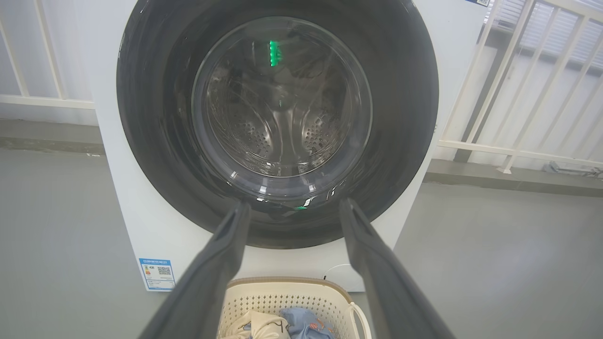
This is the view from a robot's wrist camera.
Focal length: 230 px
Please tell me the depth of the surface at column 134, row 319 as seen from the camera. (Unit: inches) 19.3 inches.
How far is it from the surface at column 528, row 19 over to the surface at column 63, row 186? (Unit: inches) 83.5 inches.
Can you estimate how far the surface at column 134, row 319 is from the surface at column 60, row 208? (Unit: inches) 21.9 inches.
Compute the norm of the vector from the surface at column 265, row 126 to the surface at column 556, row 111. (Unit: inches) 65.5 inches.
